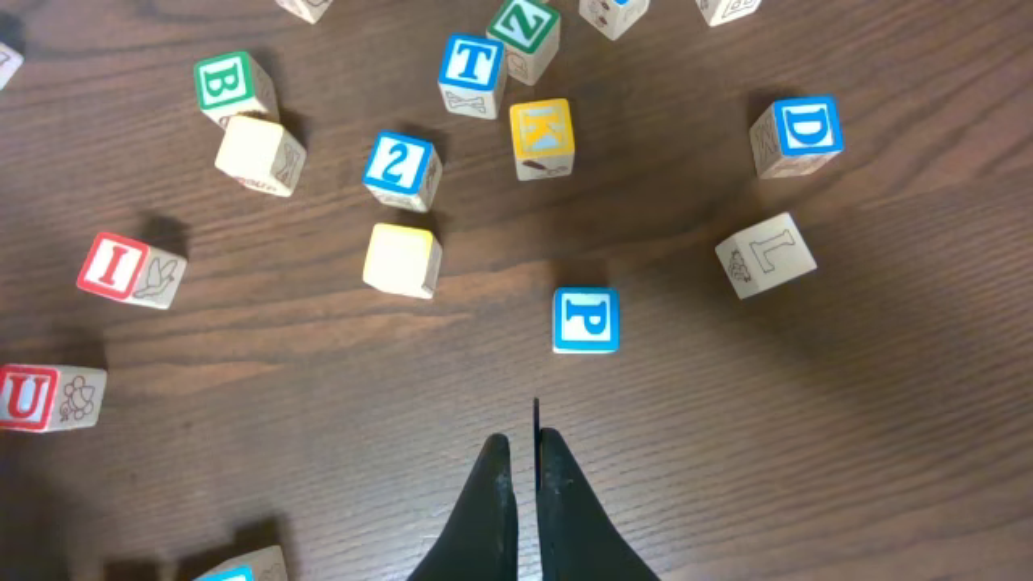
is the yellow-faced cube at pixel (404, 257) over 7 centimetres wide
Nope
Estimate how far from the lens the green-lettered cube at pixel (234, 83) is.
~27.7 centimetres
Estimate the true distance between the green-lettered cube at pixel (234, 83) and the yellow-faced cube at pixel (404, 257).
~13.6 centimetres
